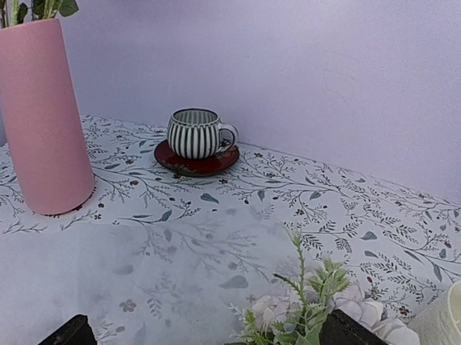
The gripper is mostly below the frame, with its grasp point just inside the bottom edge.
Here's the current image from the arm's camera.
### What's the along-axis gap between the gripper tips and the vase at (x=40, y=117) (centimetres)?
23.9cm ahead.

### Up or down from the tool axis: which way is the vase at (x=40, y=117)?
The gripper should go up.

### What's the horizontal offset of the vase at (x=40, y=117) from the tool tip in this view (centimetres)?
Looks like 20.2cm left.

